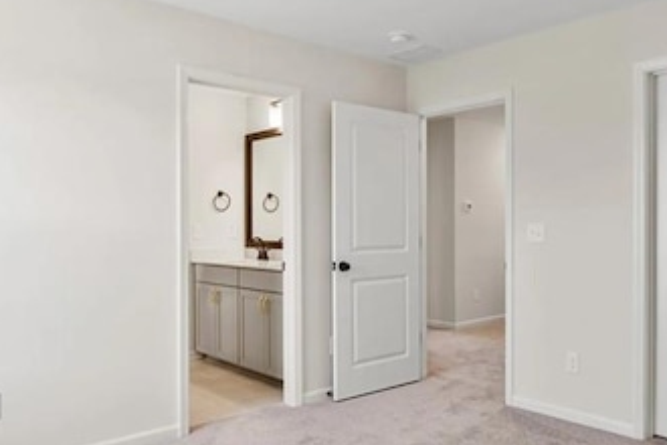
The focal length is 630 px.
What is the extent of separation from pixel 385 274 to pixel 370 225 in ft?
1.20

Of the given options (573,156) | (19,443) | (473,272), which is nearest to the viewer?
(19,443)

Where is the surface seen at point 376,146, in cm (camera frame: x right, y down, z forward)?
(32, -53, 439)

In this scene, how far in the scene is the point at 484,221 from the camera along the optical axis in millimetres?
7446

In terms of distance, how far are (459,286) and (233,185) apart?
2.86 metres

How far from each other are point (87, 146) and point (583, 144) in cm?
272

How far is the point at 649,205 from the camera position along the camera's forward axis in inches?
130

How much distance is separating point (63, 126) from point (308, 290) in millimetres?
1765

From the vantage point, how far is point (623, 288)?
340 centimetres

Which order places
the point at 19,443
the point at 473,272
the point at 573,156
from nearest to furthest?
the point at 19,443
the point at 573,156
the point at 473,272

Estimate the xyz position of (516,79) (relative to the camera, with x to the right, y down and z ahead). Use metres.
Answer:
(1.18, -0.91, 3.96)

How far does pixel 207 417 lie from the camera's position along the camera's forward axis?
388 centimetres

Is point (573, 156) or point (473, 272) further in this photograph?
point (473, 272)

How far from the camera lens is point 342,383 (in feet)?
13.7

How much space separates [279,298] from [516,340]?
1.65 metres

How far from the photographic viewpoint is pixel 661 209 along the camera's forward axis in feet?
10.9

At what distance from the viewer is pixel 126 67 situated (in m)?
3.38

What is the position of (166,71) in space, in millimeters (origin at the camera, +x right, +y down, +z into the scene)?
(-902, -824, 3524)

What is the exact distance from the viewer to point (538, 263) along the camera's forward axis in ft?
12.6

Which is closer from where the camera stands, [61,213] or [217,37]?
[61,213]

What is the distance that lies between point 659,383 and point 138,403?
284 centimetres

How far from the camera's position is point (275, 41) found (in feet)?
13.2
